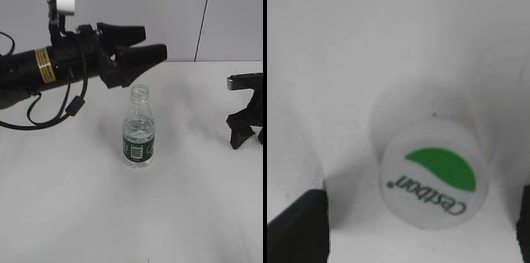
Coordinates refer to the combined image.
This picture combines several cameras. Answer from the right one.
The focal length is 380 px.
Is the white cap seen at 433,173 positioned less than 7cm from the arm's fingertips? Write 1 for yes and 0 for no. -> 1
